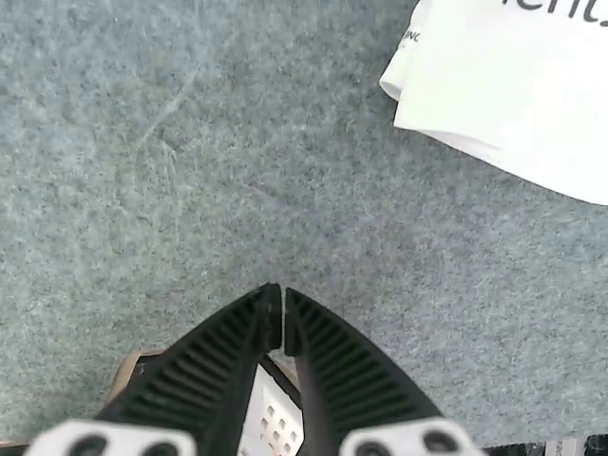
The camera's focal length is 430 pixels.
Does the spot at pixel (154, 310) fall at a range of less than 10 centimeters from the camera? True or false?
False

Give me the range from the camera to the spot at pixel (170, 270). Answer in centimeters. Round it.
23 centimeters

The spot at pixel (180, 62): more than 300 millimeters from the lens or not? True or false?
False

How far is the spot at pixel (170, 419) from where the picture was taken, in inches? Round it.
3 inches

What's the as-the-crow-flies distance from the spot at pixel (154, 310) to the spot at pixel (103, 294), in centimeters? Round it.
3 centimeters

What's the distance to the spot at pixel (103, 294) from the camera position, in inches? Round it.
9 inches

